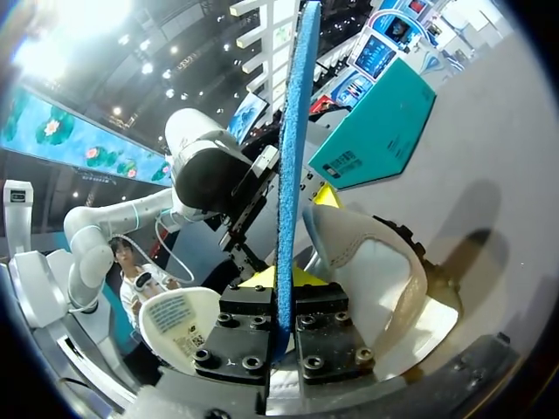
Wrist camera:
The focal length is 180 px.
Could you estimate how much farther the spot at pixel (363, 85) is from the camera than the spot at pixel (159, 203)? 5302 mm.
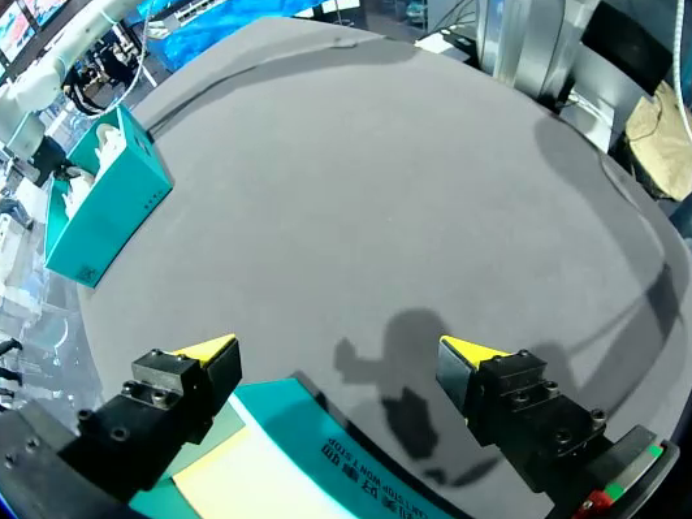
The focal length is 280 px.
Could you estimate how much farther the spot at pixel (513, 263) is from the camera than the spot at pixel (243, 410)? 135 mm.
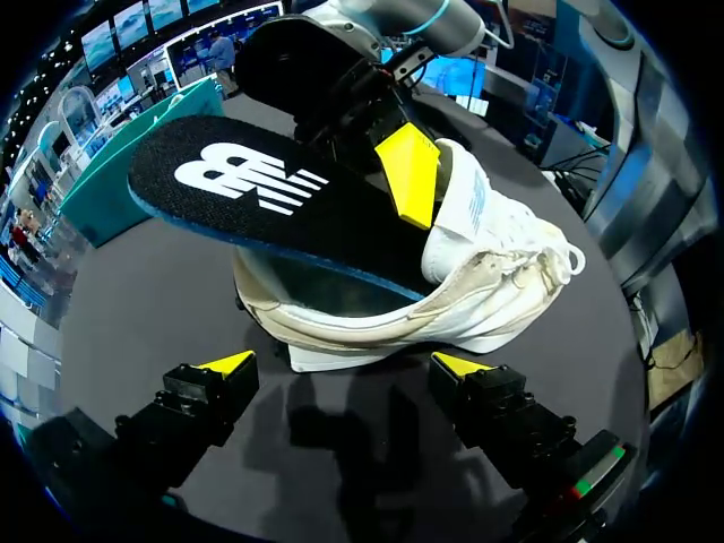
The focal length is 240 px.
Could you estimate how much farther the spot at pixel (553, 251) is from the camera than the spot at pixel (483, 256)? 35 mm.
